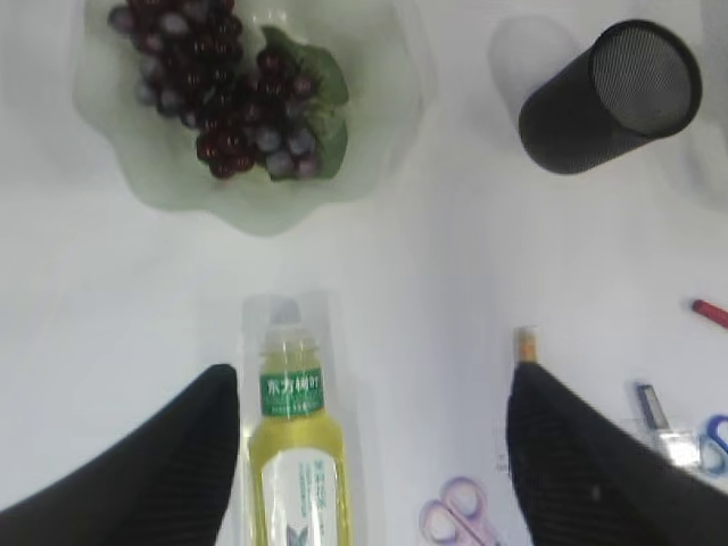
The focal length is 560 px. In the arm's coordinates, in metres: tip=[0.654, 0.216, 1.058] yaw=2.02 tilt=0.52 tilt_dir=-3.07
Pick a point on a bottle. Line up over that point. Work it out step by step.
Bottle: at (297, 452)
Where the gripper would land: (289, 345)
Gap right in the picture: about 0.006 m
Gap up in the picture: about -0.063 m
Picture right, in the arm's axes = (cos(yaw), sin(yaw)) = (cos(2.02), sin(2.02)) = (-0.434, 0.901)
Picture up, in the arm's axes = (-sin(yaw), cos(yaw)) = (-0.901, -0.434)
Move = gap right * picture right + gap up * picture up = 0.006 * (-0.434, 0.901) + (-0.063) * (-0.901, -0.434) = (0.054, 0.033) m
Goal = tip + move = (0.654, 0.216) + (0.054, 0.033) = (0.708, 0.249) m
Length of the move = sqrt(0.054^2 + 0.033^2) = 0.063 m
Lined up already (within 0.02 m)? 0.063 >= 0.02, so no
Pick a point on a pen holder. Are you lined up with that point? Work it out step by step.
Pen holder: at (630, 91)
Where the gripper would land: (289, 345)
Gap right in the picture: about 0.257 m
Gap up in the picture: about 0.194 m
Picture right, in the arm's axes = (cos(yaw), sin(yaw)) = (cos(2.02), sin(2.02)) = (-0.434, 0.901)
Picture up, in the arm's axes = (-sin(yaw), cos(yaw)) = (-0.901, -0.434)
Move = gap right * picture right + gap up * picture up = 0.257 * (-0.434, 0.901) + 0.194 * (-0.901, -0.434) = (-0.286, 0.147) m
Goal = tip + move = (0.654, 0.216) + (-0.286, 0.147) = (0.368, 0.363) m
Length of the move = sqrt((-0.286)^2 + 0.147^2) = 0.322 m
Lined up (within 0.02 m)? 0.322 >= 0.02, so no
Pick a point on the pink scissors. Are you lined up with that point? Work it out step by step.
Pink scissors: at (453, 520)
Where the gripper would land: (289, 345)
Gap right in the picture: about 0.127 m
Gap up in the picture: about -0.129 m
Picture right, in the arm's axes = (cos(yaw), sin(yaw)) = (cos(2.02), sin(2.02)) = (-0.434, 0.901)
Picture up, in the arm's axes = (-sin(yaw), cos(yaw)) = (-0.901, -0.434)
Move = gap right * picture right + gap up * picture up = 0.127 * (-0.434, 0.901) + (-0.129) * (-0.901, -0.434) = (0.061, 0.170) m
Goal = tip + move = (0.654, 0.216) + (0.061, 0.170) = (0.715, 0.386) m
Length of the move = sqrt(0.061^2 + 0.170^2) = 0.181 m
Lined up (within 0.02 m)? 0.181 >= 0.02, so no
